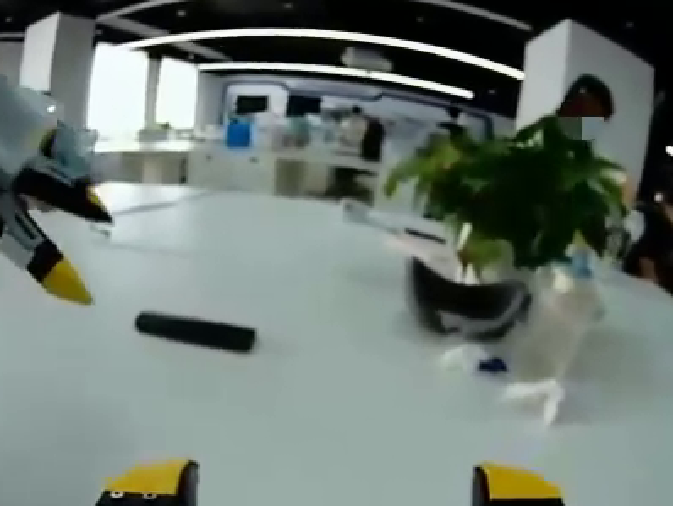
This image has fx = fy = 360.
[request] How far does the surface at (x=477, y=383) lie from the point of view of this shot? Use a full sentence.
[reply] Relative to the camera, the surface at (x=477, y=383) sits at a depth of 36.7 centimetres.
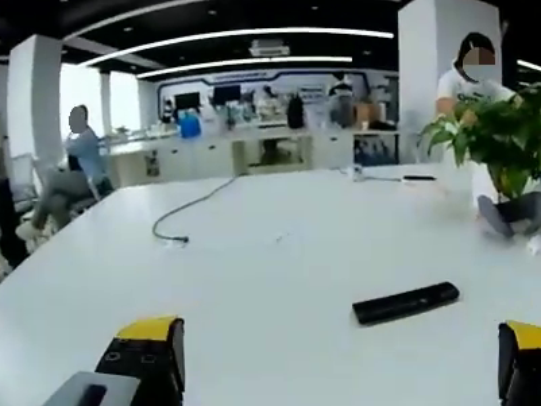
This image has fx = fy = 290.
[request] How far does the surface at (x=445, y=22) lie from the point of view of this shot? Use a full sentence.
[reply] Relative to the camera, the surface at (x=445, y=22) sits at a depth of 187.3 centimetres.
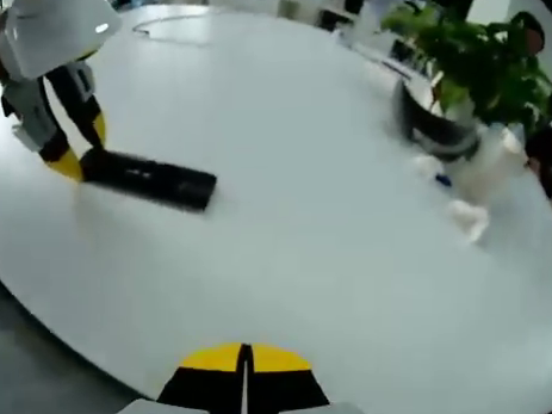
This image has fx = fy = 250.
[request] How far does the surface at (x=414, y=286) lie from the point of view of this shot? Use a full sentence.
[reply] Relative to the camera, the surface at (x=414, y=286) sits at a depth of 21.6 centimetres.
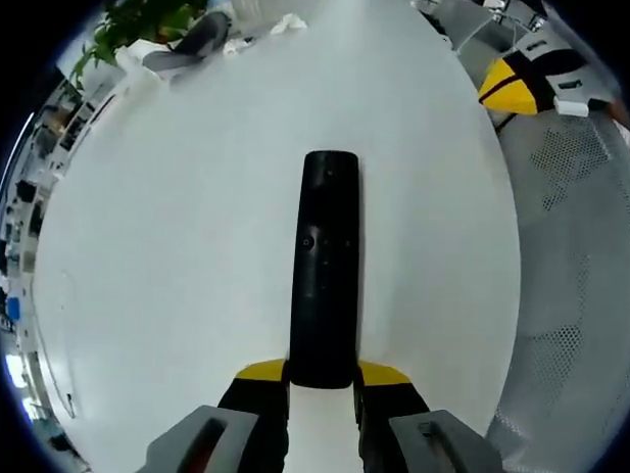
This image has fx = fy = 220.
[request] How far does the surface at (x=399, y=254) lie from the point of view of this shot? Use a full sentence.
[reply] Relative to the camera, the surface at (x=399, y=254) sits at a depth of 13.6 centimetres.
